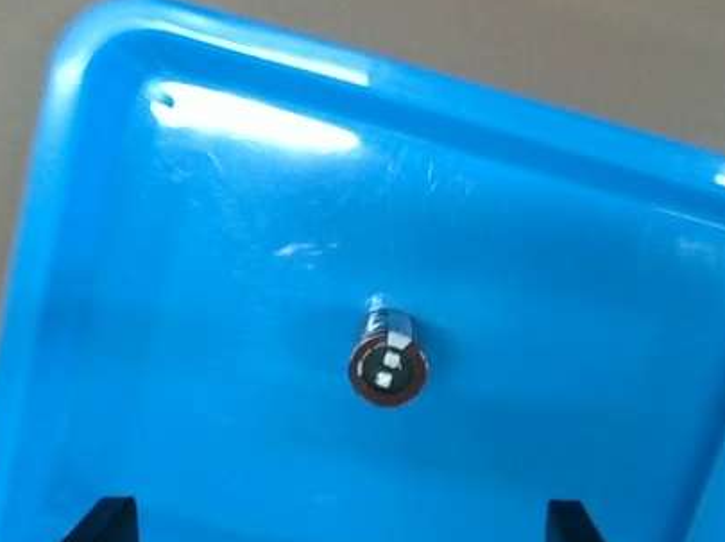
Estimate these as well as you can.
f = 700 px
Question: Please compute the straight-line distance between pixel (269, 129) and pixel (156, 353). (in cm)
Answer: 10.9

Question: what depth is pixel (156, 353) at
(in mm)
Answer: 306

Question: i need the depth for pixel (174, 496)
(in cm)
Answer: 31.6

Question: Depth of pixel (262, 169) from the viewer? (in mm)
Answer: 292

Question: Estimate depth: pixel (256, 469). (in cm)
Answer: 31.3

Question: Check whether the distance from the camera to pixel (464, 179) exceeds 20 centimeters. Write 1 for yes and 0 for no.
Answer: 1

